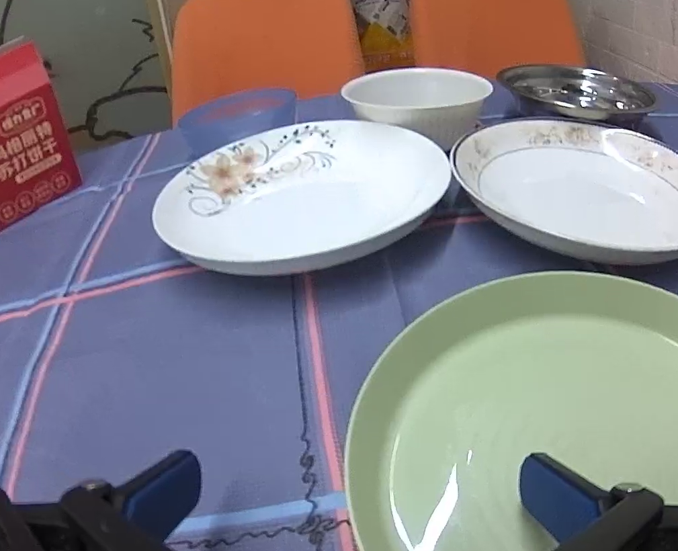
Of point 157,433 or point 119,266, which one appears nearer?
point 157,433

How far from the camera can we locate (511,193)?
0.976 ft

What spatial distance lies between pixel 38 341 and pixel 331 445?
189mm

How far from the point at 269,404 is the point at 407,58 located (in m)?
1.22

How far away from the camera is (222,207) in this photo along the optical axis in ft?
1.08

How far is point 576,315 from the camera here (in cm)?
20.7

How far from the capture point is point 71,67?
1.27m

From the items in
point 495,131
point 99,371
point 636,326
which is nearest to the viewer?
point 636,326

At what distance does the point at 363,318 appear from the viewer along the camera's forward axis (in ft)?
0.76

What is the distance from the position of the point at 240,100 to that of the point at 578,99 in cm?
30.5

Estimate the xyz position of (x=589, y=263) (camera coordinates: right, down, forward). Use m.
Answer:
(0.133, -0.009, 0.244)

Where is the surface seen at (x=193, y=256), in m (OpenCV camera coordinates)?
(-0.073, -0.011, 0.243)

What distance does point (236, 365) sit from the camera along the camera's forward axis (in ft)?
0.71

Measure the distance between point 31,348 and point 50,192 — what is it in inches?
8.94

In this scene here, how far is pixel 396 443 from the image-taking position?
0.17 meters

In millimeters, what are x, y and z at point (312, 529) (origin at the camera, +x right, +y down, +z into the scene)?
(-10, 83, 150)

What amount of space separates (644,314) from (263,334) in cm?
17.6

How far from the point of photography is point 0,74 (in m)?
0.35

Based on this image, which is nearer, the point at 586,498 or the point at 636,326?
the point at 586,498

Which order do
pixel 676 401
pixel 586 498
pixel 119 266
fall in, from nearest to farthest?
1. pixel 586 498
2. pixel 676 401
3. pixel 119 266

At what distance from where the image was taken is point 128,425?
195 millimetres

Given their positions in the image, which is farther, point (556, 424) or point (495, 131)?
point (495, 131)

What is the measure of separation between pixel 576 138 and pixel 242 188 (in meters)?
0.24
